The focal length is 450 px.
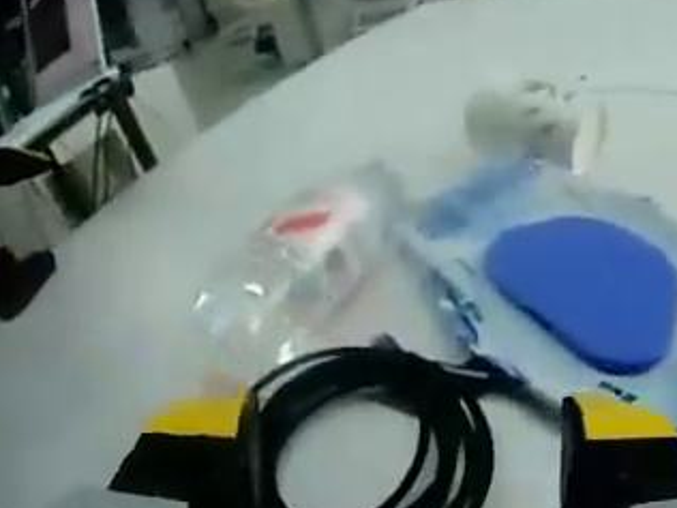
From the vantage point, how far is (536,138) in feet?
0.849

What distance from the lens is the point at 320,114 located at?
0.542 m

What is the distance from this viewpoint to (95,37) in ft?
1.606

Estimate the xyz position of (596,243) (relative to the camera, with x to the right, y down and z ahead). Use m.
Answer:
(0.131, -0.003, 0.205)

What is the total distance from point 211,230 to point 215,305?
0.185m

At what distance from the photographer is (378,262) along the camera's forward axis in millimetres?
268

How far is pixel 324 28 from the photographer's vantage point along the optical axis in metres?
3.402

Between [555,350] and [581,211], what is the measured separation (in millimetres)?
93

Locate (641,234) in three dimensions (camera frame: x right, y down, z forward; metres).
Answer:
(0.155, -0.006, 0.196)

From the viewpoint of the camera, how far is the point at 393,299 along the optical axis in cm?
24.9

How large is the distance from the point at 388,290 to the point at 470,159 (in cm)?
14.5

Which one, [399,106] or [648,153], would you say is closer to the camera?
[648,153]

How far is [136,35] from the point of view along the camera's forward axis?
13.950ft

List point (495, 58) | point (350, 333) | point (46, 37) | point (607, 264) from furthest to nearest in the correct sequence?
point (46, 37) → point (495, 58) → point (350, 333) → point (607, 264)

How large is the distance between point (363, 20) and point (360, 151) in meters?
2.683

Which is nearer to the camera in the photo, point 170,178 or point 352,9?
point 170,178

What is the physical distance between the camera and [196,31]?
4.550 m

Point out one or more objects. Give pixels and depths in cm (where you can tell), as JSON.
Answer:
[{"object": "red label", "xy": [305, 221], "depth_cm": 23.8}, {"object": "coiled black cable", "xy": [371, 461]}]
